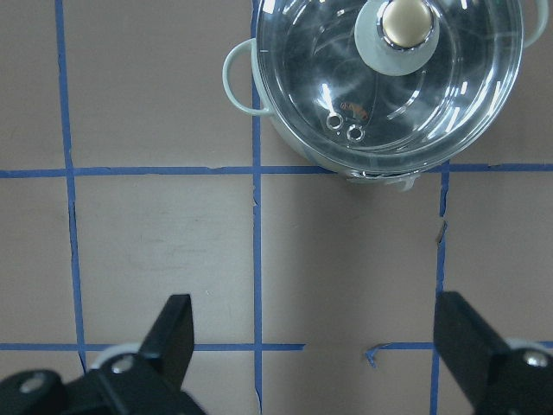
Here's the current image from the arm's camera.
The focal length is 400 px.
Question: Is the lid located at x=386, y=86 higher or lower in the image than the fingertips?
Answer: higher

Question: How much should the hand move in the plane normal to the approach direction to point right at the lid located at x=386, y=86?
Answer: 0.097 m to the right / 0.110 m up

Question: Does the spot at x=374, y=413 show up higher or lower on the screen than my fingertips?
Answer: lower

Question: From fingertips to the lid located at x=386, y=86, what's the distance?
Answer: 0.358 m

